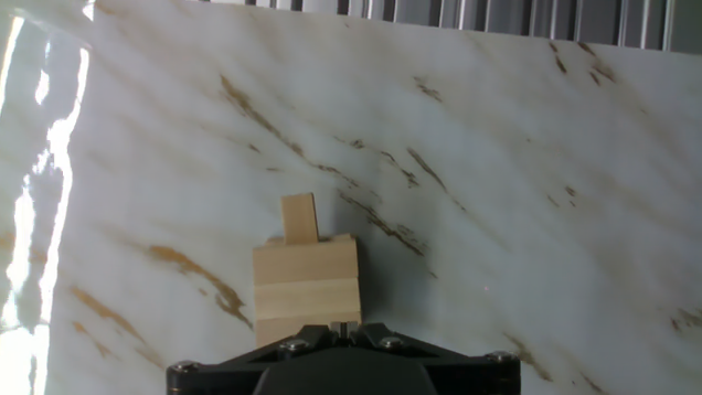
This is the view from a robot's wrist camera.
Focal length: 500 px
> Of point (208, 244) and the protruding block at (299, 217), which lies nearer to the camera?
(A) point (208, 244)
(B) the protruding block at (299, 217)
B
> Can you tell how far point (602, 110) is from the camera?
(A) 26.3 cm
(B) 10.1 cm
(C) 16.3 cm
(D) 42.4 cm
D
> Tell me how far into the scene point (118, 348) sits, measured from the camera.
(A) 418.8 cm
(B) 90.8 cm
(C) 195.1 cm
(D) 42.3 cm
D
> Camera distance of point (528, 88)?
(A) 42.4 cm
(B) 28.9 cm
A
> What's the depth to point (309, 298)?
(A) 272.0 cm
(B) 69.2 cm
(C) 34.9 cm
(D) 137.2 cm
C
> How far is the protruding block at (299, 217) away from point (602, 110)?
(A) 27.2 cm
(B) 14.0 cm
A
